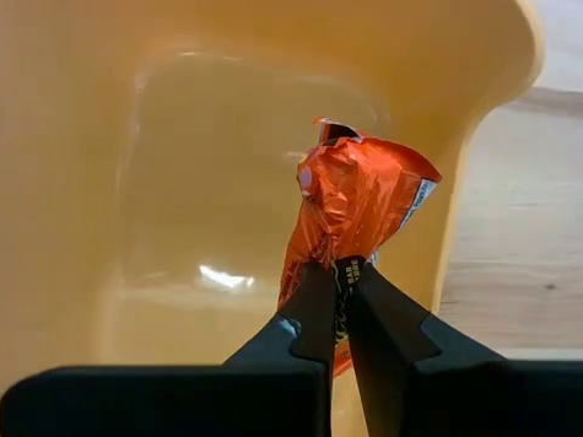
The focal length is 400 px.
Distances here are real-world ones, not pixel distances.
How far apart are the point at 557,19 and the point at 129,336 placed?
25.2 centimetres

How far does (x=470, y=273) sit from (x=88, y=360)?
0.583ft

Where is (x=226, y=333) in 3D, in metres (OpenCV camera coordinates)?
(-0.029, 0.052, 0.182)

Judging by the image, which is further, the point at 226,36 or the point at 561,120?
the point at 561,120

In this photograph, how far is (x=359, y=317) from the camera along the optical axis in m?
0.086

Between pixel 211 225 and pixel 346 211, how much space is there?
9.5 centimetres

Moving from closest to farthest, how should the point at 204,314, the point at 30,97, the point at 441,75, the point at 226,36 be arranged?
the point at 30,97 → the point at 441,75 → the point at 226,36 → the point at 204,314

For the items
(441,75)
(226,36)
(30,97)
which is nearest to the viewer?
(30,97)

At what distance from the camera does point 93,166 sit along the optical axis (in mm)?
146

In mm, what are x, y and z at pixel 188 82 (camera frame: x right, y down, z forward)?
(-44, -58, 171)

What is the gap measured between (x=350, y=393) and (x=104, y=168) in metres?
0.145

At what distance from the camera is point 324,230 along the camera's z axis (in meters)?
0.098

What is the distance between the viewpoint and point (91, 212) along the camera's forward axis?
150 millimetres

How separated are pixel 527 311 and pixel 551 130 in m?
0.093

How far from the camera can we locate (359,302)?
8.6cm

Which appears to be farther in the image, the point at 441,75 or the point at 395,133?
the point at 395,133

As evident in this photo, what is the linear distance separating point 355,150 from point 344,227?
19 millimetres

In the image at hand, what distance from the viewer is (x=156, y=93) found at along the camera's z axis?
0.170m

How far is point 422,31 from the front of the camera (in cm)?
12.4

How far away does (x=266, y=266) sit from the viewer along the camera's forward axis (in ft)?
0.596

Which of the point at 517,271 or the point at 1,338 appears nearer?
the point at 1,338

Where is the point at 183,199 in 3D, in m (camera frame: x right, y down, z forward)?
(-0.047, -0.008, 0.176)

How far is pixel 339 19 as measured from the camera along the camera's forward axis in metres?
0.133
